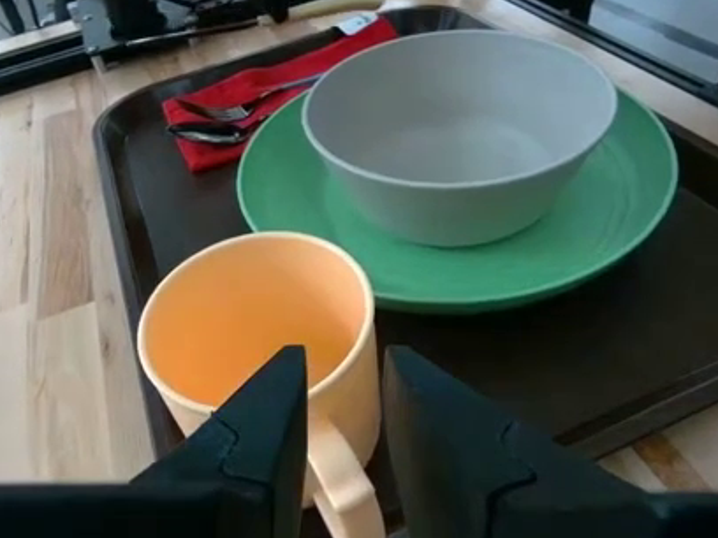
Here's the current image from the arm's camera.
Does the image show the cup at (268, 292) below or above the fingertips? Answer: Above.
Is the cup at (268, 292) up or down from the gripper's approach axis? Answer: Down.
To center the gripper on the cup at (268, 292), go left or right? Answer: left
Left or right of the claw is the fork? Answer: left
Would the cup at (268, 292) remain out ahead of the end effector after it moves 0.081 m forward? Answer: Yes.
